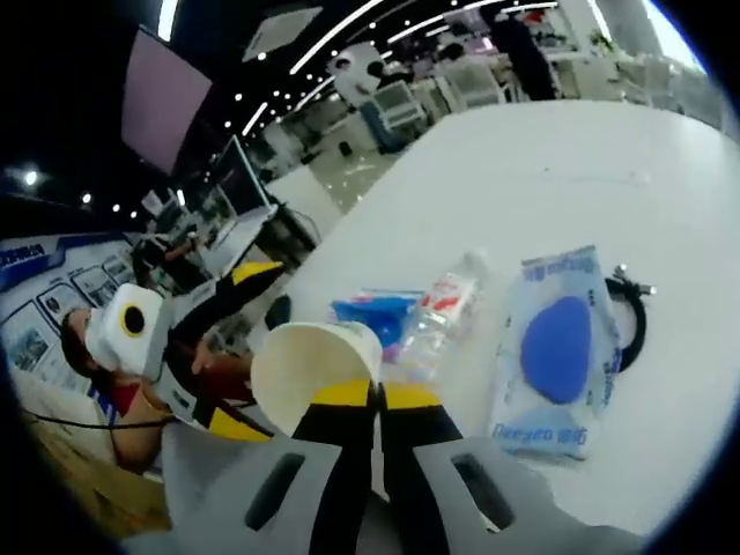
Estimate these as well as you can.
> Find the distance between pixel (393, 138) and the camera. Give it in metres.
approximately 3.04 metres
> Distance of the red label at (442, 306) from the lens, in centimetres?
approximately 25 centimetres
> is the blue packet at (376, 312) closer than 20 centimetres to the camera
no
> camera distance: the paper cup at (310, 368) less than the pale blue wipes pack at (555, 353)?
yes
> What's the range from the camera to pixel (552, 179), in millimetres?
approximately 347 millimetres
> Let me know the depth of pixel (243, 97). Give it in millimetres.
approximately 3301 millimetres
